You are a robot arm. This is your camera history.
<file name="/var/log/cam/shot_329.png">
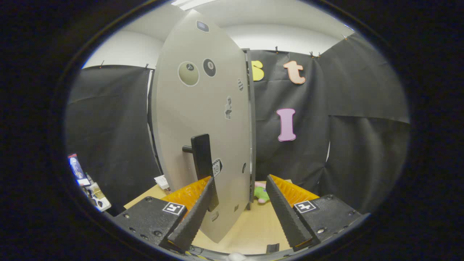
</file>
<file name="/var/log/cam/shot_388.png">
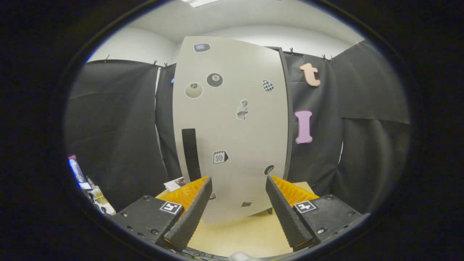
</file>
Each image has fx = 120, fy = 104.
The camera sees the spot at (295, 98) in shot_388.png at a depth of 74.7 cm.
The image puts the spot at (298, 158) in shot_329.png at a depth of 81.4 cm.
